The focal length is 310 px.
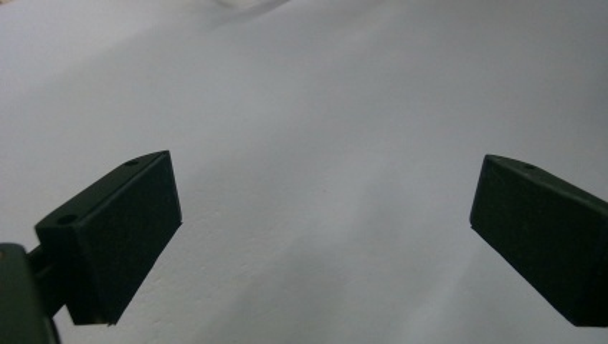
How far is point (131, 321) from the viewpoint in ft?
0.439

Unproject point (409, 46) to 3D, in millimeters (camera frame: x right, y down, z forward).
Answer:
(80, -95, 235)

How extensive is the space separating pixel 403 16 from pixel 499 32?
75mm

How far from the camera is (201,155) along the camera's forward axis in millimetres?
184

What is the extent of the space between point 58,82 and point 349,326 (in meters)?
0.260

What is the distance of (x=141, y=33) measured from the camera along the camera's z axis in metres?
0.261

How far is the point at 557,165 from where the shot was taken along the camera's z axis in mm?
170

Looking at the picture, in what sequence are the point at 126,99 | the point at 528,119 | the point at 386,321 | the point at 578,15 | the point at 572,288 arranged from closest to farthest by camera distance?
the point at 572,288, the point at 386,321, the point at 528,119, the point at 126,99, the point at 578,15

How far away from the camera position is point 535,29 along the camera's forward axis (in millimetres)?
242

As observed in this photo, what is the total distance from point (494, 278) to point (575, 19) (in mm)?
241

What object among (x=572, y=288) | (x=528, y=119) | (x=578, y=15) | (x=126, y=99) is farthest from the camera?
(x=578, y=15)

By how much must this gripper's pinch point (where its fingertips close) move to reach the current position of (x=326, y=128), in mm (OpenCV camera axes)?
(4, -29, 80)

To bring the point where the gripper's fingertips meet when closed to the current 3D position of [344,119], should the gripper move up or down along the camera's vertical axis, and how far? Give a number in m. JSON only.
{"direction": "up", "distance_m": 0.035}

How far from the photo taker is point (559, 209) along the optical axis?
67 mm

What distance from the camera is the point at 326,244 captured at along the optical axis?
150 millimetres

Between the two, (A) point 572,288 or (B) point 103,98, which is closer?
(A) point 572,288

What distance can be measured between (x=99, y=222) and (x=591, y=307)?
10.2 centimetres

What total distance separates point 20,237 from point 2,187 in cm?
4.2

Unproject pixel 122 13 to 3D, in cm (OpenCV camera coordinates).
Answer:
(-16.5, -14.5, 28.1)

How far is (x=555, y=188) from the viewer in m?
0.068

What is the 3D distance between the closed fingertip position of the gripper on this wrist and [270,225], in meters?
0.058

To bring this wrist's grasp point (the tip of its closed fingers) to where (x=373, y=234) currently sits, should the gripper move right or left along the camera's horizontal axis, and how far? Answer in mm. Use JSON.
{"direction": "right", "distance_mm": 24}

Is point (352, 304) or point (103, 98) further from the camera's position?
point (103, 98)

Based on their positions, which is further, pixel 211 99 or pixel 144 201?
pixel 211 99

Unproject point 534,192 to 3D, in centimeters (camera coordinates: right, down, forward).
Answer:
(5.4, 0.5, 7.3)

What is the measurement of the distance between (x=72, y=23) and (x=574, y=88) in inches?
15.71

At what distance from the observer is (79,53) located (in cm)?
24.8
